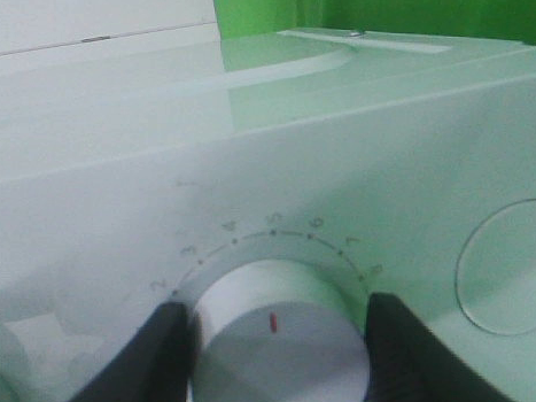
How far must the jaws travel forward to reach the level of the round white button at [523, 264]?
1.8 centimeters.
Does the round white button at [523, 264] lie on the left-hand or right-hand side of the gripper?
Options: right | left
right
